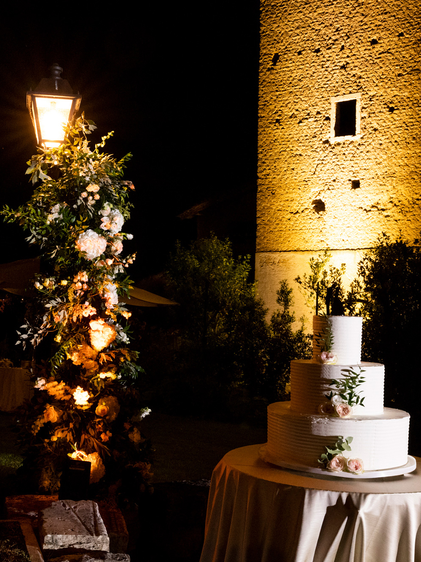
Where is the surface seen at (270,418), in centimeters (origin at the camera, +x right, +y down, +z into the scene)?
(40, 92, 391)

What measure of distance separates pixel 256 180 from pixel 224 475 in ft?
40.7

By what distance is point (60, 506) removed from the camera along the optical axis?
11.7 ft

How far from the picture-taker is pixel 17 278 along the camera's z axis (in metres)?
7.32

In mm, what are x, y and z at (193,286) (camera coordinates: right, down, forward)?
(-379, 133, 13156)

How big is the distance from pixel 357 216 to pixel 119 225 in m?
9.36

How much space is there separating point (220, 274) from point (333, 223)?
2.92 metres

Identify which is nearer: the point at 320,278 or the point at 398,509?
the point at 398,509

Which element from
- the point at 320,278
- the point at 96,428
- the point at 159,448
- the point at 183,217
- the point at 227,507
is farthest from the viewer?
the point at 183,217

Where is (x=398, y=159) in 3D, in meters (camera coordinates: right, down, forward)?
(4.12, -2.66, 12.84)

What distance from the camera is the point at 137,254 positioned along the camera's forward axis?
24203 mm

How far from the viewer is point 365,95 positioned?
1330 cm

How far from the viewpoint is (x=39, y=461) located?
15.3 feet

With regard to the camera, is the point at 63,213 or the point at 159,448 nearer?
the point at 63,213

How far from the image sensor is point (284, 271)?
551 inches

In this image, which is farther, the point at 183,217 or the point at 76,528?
the point at 183,217

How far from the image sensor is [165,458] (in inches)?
313

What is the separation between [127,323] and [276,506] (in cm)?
230

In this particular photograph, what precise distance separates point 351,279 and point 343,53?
5278 mm

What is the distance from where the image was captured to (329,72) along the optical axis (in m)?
13.8

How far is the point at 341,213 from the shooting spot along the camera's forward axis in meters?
13.5

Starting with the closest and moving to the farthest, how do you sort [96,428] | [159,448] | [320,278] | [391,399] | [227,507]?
[227,507] < [96,428] < [159,448] < [391,399] < [320,278]

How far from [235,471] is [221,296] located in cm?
936
